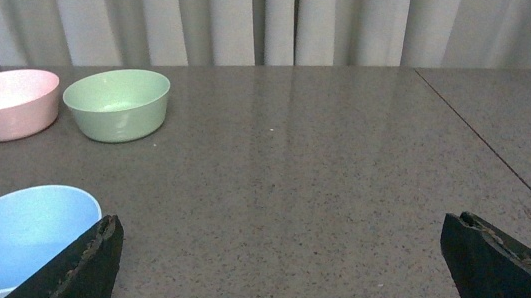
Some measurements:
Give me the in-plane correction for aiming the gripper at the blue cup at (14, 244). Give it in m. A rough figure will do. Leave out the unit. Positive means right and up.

(-0.15, -0.11)

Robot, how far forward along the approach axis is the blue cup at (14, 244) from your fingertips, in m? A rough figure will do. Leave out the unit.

0.10

